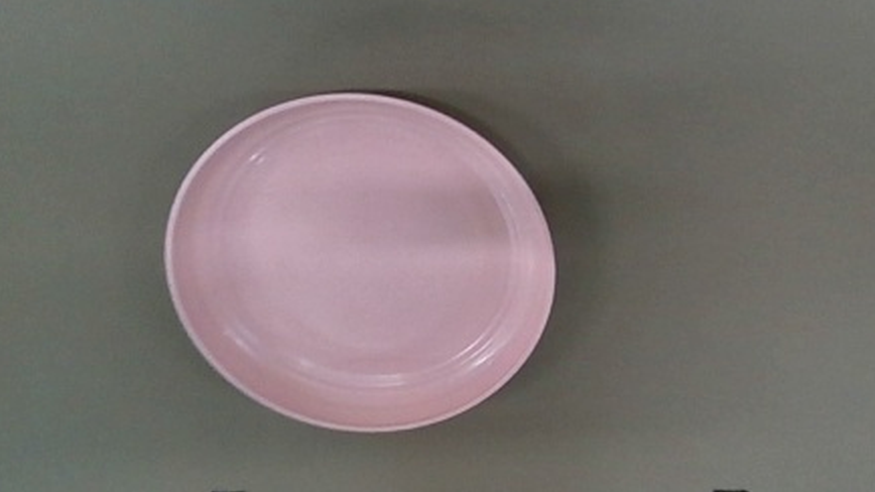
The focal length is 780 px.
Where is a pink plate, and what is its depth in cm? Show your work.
Position in the image: (357, 253)
Edges: (166, 263), (553, 263)
Size in the image = 553 - 166 = 387 px
Real size ≈ 19.6 cm
Distance from the camera = focal length * real size / size in the image = 780 * 19.6 / 387 = 39.5 cm
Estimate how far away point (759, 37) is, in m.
0.386
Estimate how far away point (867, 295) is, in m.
0.450
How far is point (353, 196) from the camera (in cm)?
40.6
